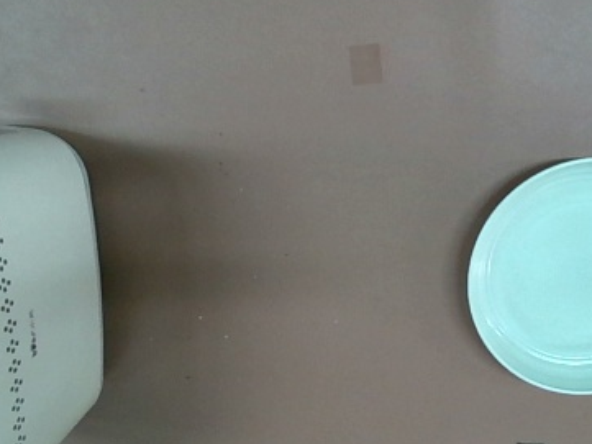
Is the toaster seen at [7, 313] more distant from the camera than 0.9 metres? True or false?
False
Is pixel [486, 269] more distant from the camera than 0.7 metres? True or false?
False
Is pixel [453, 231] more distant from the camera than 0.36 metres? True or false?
True
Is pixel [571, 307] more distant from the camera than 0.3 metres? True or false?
True
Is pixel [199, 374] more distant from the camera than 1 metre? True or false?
False
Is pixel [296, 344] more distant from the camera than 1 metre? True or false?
False
